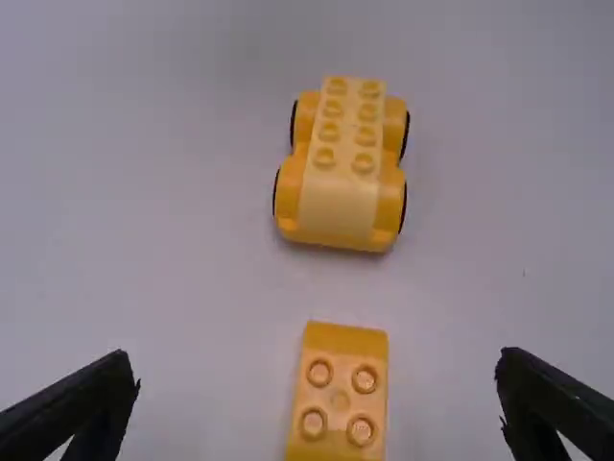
From the camera's viewpoint, the farther of point (272, 369) and point (12, 147) is point (12, 147).
The real-world distance between point (302, 224) and point (272, 369) is approximately 6.1cm.
The distance from the camera to point (302, 224) is 16.1cm.
Relative to the camera, point (426, 227) sits at a depth of 18.9cm.
Of point (515, 70) and point (322, 326), the one with the larger depth is point (515, 70).
The estimated depth of point (291, 249) from the camera is 18.2cm.
